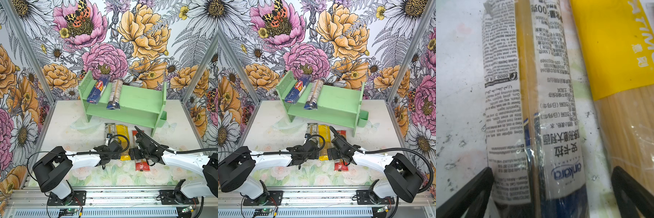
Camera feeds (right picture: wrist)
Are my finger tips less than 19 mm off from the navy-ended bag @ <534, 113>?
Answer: No
